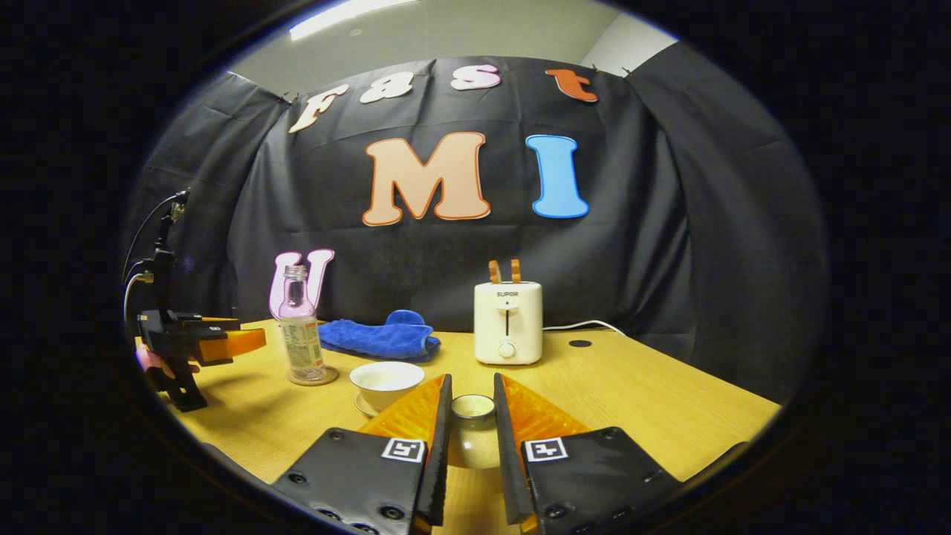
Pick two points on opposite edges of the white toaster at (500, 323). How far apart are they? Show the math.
Physical span ≈ 12.4 cm
Endpoints: (474, 323), (541, 323)
Span in pixels = 541 − 474 = 67 px
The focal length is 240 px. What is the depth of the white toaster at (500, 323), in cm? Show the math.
Distance = focal length × physical span / span in pixels = 240 × 12.4 / 67 = 44.4 cm
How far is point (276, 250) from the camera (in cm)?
71.1
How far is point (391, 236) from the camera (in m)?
0.669
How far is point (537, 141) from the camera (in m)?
0.598
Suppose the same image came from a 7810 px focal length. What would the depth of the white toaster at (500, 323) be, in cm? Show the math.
Distance = focal length × physical span / span in pixels = 7810 × 12.4 / 67 = 1445.4 cm
